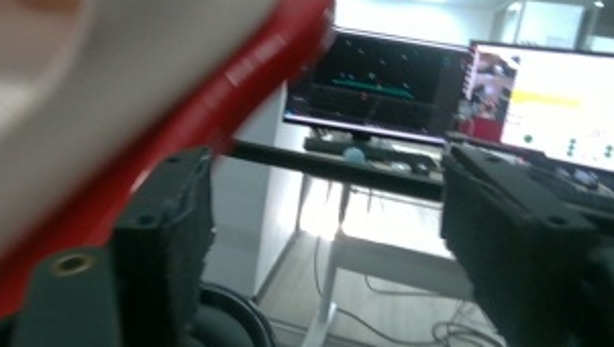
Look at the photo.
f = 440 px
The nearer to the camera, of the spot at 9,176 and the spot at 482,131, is the spot at 9,176.
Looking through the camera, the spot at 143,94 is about 12.9 cm away.
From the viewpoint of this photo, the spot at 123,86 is 12.4 cm away.
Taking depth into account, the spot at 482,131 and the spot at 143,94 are 157.2 cm apart.
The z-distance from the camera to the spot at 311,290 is 205.5 cm.
